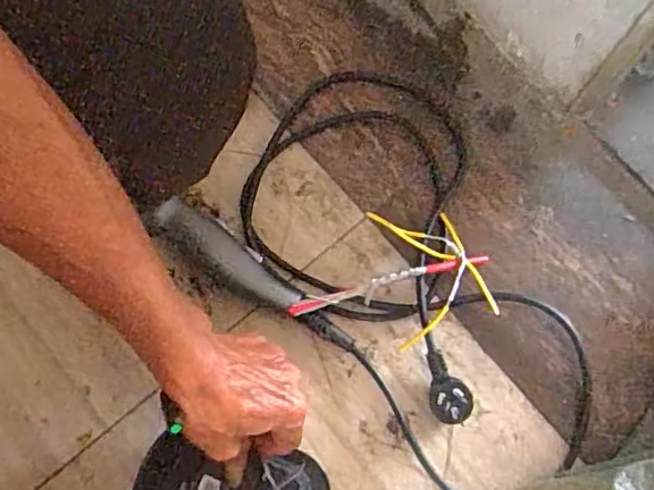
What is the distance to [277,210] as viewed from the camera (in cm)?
56.2

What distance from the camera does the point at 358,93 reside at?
0.594 metres

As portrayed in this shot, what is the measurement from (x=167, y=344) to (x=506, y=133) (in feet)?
1.197

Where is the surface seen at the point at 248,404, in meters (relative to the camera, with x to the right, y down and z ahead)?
(-0.049, 0.099, 0.404)

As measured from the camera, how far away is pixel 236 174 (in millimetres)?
576

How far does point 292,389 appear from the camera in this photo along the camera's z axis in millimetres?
434

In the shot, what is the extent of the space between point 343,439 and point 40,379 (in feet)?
0.822

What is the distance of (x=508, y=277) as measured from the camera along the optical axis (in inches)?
21.58

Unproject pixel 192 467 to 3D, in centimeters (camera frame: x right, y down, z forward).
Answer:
(-10.2, 16.9, 49.4)

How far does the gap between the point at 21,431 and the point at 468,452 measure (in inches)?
13.95

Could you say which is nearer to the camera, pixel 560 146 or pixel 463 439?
pixel 463 439

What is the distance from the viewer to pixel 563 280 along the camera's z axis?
547mm

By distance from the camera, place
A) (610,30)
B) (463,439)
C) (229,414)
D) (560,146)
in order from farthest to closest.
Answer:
(560,146)
(463,439)
(610,30)
(229,414)

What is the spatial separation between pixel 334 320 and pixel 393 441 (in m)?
0.106

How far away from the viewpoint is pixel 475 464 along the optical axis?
515 millimetres

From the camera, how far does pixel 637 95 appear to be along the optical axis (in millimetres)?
576

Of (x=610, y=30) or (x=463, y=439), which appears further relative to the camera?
(x=463, y=439)

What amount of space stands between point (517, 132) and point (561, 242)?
104 mm

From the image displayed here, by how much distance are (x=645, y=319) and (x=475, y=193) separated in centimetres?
17.3

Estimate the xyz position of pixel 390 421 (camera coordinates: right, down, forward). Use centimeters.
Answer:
(5.0, 13.9, 51.6)

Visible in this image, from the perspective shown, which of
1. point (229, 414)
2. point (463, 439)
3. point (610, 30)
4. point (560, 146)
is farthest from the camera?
point (560, 146)

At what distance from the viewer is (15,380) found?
532 mm

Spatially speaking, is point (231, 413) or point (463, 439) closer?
point (231, 413)
